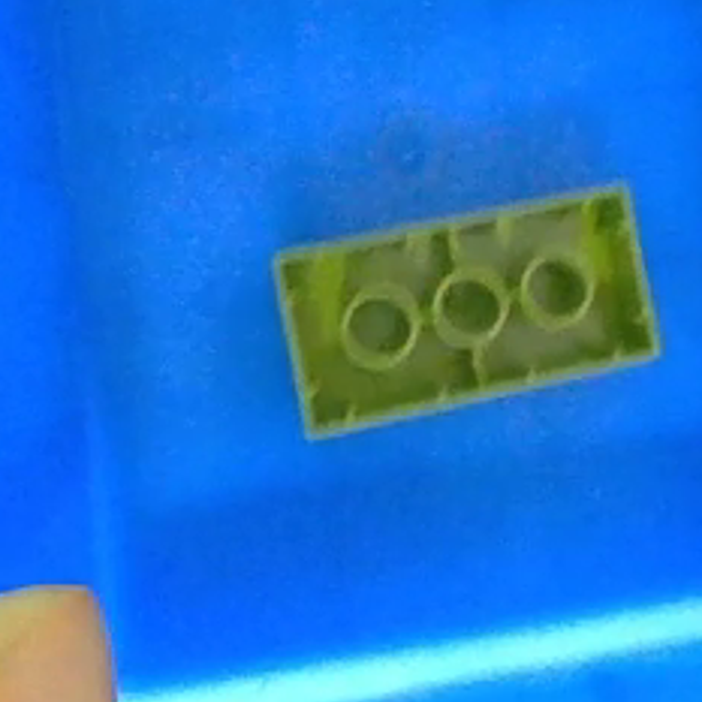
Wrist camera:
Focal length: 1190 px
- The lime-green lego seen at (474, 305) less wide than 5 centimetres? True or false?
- True.
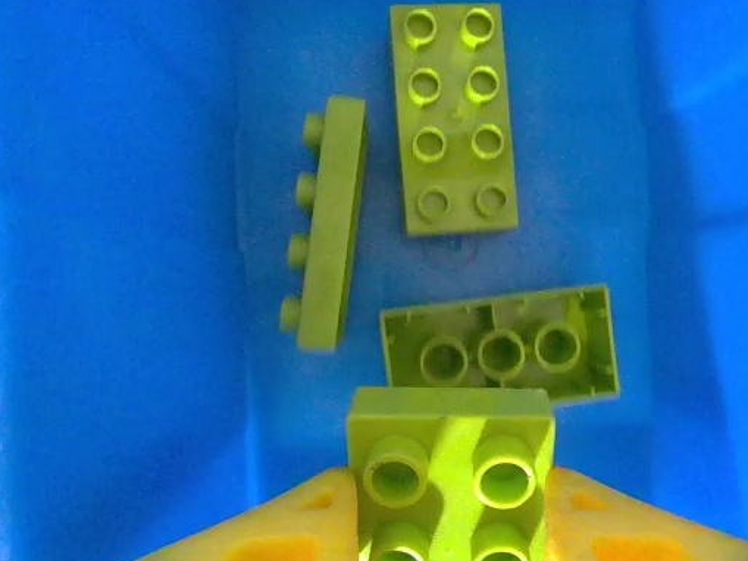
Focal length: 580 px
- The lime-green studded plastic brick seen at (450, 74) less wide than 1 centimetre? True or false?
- False.
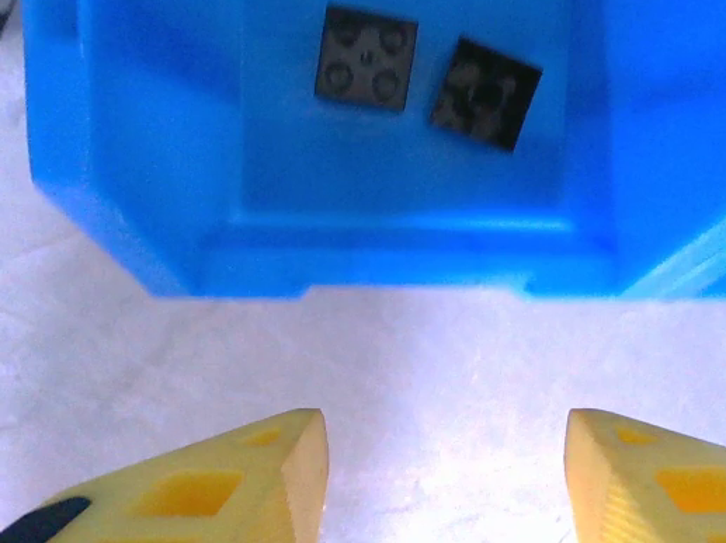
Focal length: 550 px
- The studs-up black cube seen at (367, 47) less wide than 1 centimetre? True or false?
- False.
